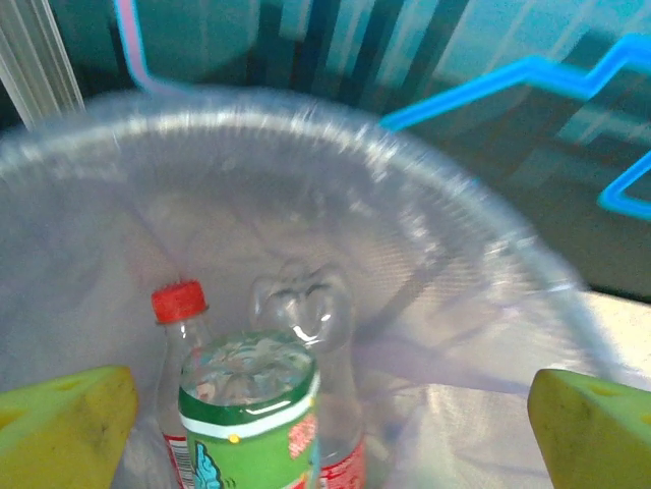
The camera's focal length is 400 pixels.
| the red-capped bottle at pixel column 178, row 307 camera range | 9.0 inches |
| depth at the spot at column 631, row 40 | 11.1 inches |
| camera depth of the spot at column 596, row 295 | 21.2 inches |
